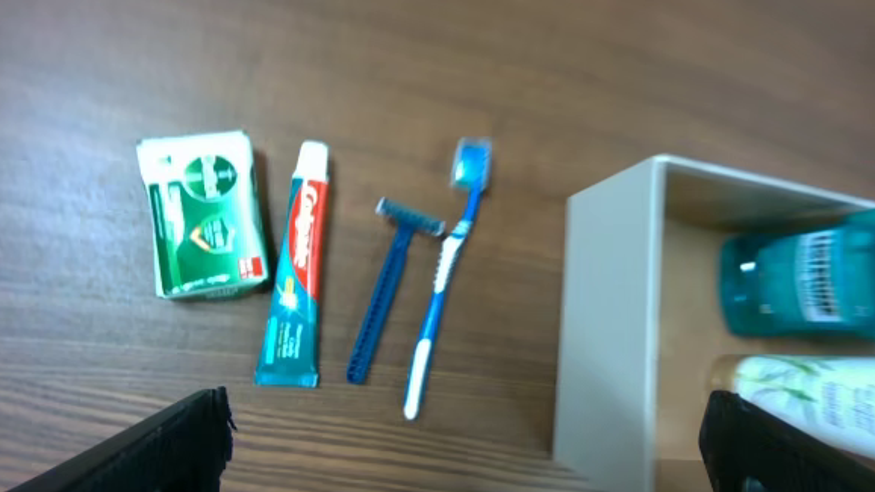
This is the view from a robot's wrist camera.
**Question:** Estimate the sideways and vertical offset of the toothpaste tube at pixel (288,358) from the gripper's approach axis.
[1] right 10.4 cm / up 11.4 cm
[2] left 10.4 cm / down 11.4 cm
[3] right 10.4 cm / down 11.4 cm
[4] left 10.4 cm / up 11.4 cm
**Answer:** [2]

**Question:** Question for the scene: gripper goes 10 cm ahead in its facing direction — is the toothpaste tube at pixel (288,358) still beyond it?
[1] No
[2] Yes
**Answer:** [2]

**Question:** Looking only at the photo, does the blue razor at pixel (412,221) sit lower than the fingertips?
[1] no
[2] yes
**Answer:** [1]

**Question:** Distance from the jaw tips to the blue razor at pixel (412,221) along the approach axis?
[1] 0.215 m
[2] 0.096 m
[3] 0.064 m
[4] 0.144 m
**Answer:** [1]

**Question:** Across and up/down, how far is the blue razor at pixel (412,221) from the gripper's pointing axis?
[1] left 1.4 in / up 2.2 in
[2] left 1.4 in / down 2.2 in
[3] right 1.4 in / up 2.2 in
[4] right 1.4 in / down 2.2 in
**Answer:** [2]

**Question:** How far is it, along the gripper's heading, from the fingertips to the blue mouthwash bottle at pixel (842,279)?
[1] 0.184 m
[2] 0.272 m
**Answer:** [1]

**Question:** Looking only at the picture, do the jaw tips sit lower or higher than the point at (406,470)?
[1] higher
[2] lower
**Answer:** [1]

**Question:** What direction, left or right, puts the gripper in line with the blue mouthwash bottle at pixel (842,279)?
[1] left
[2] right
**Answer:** [2]

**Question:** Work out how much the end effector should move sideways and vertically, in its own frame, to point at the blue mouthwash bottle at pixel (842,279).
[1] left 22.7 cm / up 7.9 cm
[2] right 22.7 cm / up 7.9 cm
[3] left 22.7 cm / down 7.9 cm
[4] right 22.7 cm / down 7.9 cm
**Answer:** [4]

